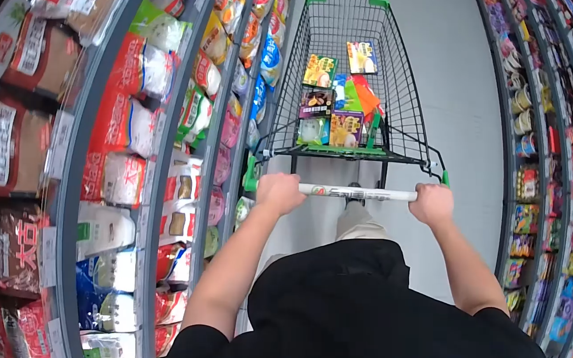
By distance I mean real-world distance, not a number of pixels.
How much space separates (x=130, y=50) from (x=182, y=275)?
696mm

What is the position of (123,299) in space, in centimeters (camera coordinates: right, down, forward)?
(-39.2, 29.4, 52.1)

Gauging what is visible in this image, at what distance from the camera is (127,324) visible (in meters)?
0.506

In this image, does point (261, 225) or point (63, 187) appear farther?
point (261, 225)

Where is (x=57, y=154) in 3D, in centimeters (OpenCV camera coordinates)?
(-35.1, -3.4, 30.4)

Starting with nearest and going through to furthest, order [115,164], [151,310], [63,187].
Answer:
[63,187] → [115,164] → [151,310]

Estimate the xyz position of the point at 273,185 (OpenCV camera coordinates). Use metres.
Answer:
(-0.030, 0.015, 0.607)

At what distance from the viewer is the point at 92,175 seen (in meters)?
0.487

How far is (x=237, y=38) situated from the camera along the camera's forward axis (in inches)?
38.05

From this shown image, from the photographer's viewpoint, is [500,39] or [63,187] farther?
[500,39]

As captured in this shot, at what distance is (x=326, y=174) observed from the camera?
5.076ft

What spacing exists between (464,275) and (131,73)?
2.672 ft

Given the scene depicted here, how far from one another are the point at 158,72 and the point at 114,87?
0.129 metres

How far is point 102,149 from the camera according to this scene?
45.9cm

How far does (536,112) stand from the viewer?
109.6cm

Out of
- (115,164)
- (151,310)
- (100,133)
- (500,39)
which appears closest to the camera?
(100,133)

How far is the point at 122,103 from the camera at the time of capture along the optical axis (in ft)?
1.576

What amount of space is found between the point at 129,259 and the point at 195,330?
32.2 cm

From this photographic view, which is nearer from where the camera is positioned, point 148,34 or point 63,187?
point 63,187

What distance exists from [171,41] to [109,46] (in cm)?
29.6

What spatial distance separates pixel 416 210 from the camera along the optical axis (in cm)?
59.2

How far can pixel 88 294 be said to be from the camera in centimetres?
46.5

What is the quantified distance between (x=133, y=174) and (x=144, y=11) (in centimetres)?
43.3
